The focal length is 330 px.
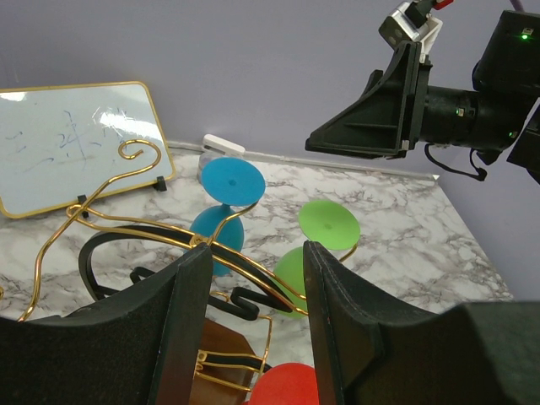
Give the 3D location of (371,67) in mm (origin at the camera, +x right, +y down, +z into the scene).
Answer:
(223, -317, 745)

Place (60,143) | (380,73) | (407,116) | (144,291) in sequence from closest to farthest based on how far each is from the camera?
1. (144,291)
2. (407,116)
3. (380,73)
4. (60,143)

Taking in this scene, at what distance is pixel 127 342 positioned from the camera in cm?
6.2

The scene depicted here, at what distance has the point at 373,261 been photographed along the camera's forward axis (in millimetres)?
741

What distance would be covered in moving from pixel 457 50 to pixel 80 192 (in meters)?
0.851

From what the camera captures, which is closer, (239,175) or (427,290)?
(239,175)

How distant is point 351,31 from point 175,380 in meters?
0.736

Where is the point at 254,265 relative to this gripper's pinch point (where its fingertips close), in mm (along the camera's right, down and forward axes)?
(-10, 35, 155)

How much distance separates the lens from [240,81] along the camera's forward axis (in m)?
0.715

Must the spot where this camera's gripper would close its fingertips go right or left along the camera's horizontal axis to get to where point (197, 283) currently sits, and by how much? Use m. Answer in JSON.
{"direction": "left", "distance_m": 0.020}

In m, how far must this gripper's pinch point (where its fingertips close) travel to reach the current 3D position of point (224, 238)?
0.286

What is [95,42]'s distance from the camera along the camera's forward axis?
604 millimetres

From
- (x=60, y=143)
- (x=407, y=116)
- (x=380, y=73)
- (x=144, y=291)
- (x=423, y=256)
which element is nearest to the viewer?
(x=144, y=291)

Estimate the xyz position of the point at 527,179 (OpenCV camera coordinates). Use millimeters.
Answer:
(653, -71, 837)

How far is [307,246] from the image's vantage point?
0.138 meters

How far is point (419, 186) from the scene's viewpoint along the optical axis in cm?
100.8

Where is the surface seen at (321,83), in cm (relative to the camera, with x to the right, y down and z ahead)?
(10.9, -28.2, 75.2)

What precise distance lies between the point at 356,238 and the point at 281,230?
350 millimetres

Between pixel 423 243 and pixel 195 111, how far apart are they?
645 mm

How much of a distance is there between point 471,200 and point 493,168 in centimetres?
11.1

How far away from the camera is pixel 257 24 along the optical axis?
631 millimetres

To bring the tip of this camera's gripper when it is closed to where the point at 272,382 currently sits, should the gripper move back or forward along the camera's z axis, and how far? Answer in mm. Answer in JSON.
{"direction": "forward", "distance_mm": 98}

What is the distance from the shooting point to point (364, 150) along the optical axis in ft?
1.007

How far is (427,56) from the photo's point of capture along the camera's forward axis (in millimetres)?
304

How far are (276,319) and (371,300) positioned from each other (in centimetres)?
53.0

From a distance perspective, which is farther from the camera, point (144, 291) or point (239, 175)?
point (239, 175)

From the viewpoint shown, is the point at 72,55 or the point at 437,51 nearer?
the point at 72,55
